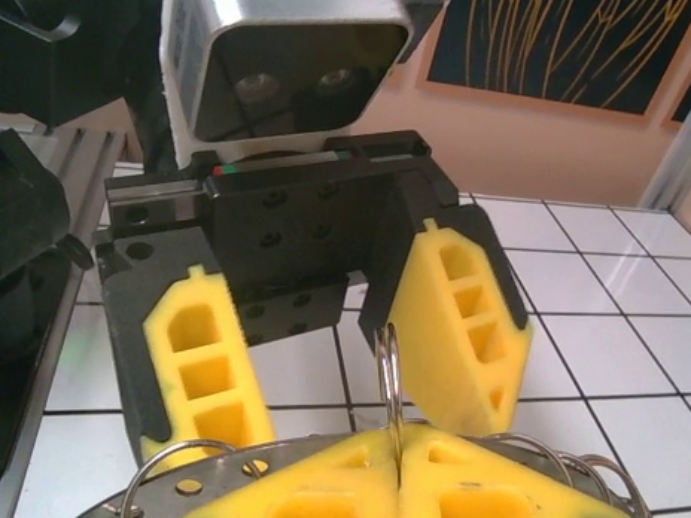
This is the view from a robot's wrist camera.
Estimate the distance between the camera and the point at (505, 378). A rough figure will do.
approximately 15 centimeters
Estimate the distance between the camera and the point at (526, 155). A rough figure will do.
approximately 75 centimeters
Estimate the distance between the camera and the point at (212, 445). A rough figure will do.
approximately 12 centimeters
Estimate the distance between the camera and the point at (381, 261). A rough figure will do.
approximately 18 centimeters
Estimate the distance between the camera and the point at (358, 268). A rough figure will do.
approximately 20 centimeters
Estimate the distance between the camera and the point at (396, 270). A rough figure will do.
approximately 18 centimeters
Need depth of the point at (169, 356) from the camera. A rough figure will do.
approximately 13 centimeters
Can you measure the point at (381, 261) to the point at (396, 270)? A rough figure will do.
approximately 1 centimeter
